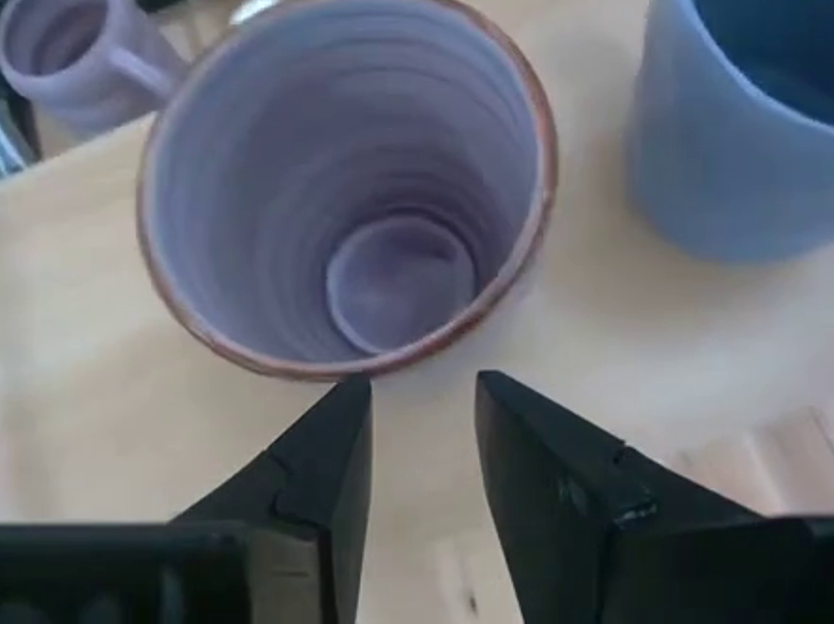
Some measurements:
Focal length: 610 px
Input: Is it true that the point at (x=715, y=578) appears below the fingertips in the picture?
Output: yes
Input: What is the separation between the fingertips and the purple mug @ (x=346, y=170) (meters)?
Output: 0.092
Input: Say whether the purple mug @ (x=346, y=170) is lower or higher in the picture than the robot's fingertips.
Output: higher
